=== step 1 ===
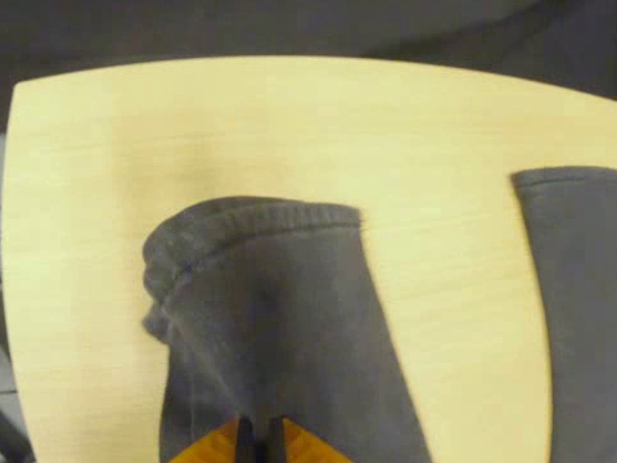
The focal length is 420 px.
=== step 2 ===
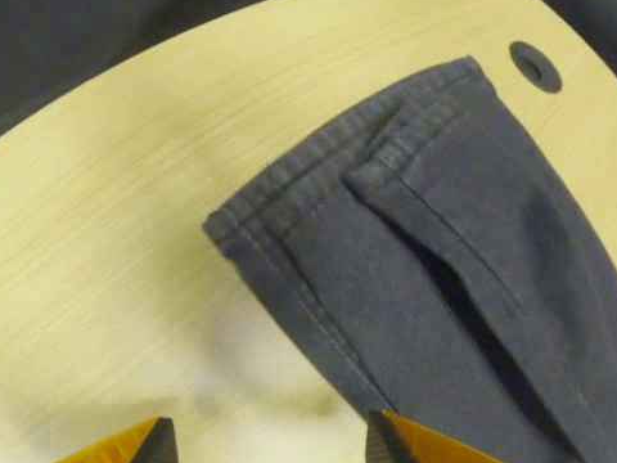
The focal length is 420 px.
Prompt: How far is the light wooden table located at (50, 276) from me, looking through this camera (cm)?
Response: 17 cm

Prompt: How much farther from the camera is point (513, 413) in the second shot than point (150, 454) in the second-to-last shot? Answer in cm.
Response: 3 cm

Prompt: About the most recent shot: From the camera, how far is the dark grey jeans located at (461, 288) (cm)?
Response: 21 cm

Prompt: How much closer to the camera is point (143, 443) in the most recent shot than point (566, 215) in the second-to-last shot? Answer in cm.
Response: 16 cm

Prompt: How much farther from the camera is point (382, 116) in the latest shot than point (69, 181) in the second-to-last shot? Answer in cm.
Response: 3 cm

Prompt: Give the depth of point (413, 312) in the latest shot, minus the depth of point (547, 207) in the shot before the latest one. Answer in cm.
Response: -6 cm

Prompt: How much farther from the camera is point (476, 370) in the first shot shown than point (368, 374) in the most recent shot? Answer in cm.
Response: 4 cm

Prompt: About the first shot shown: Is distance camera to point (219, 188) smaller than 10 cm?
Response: no

